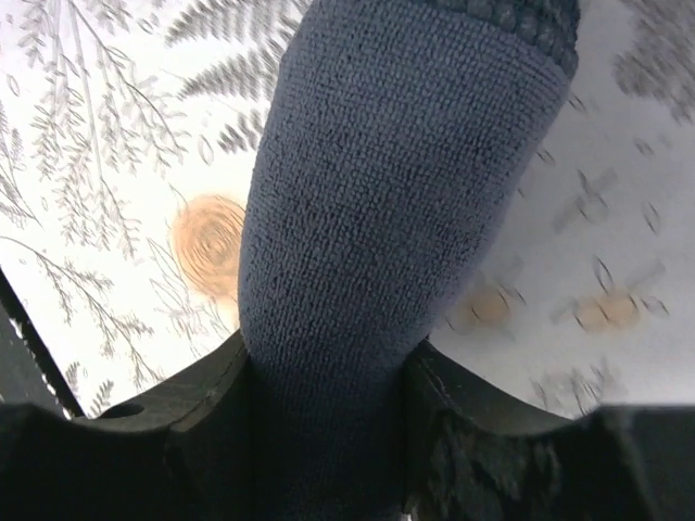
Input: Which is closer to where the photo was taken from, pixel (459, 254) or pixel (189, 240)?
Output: pixel (459, 254)
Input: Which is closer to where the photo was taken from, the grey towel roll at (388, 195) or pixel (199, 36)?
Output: the grey towel roll at (388, 195)
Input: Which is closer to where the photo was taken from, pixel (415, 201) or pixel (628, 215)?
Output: pixel (415, 201)
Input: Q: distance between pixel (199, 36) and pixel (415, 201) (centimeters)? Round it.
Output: 11 cm
